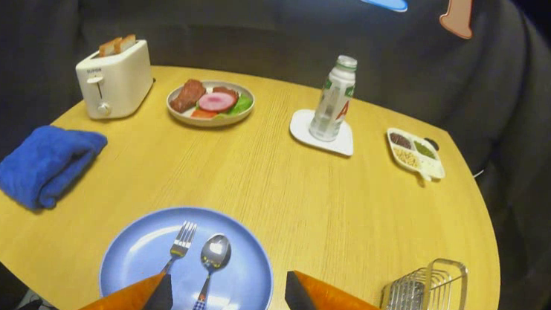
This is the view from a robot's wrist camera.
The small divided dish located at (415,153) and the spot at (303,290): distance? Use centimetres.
Estimated: 52.1 centimetres.
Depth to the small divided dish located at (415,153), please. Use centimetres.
Maybe 51.6 centimetres.
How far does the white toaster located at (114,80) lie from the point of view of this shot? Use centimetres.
It's about 39.7 centimetres away.
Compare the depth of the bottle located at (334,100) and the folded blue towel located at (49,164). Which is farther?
The bottle is further away.
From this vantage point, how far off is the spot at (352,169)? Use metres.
Close to 0.445 metres.
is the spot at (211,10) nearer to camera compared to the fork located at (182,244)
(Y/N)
N
